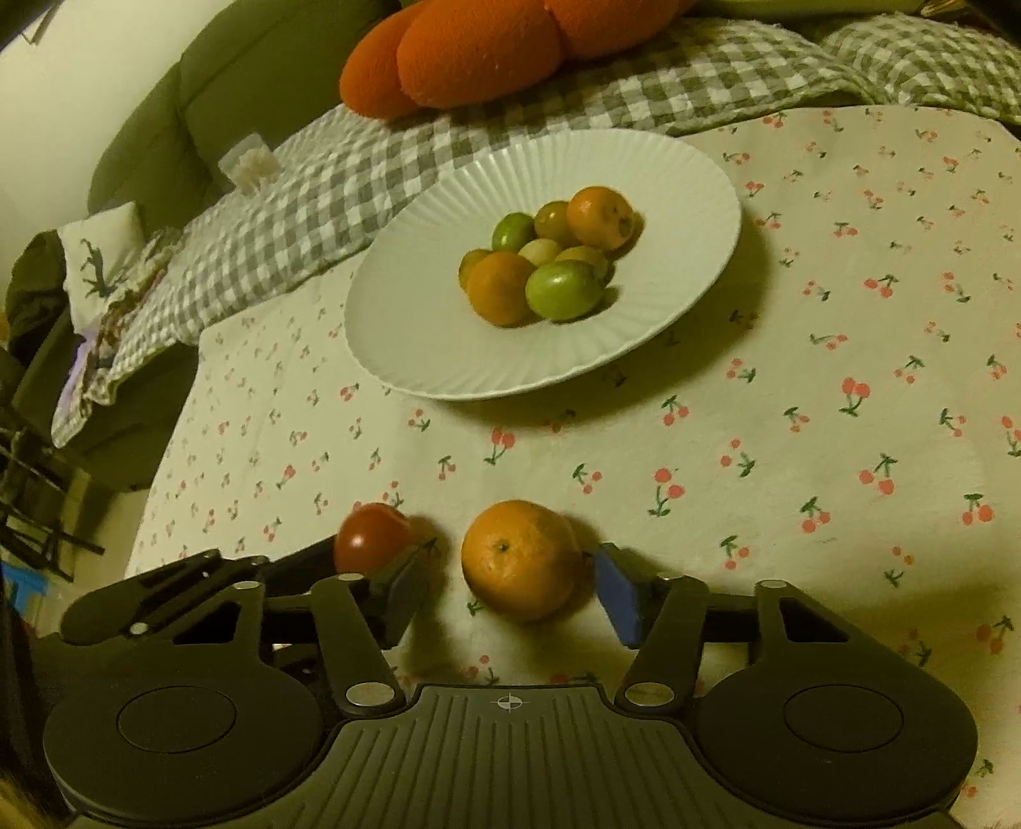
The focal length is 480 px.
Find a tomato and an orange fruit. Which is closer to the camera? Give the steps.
Tomato: at (374, 534), depth ~ 17.7 cm
Orange fruit: at (519, 551), depth ~ 14.8 cm
Compare the depths: 14.8 < 17.7
Closer to the camera: orange fruit
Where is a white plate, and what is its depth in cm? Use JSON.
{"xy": [413, 329], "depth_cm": 23.8}
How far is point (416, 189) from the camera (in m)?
0.335
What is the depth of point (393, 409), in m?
0.251
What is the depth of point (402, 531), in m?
0.183
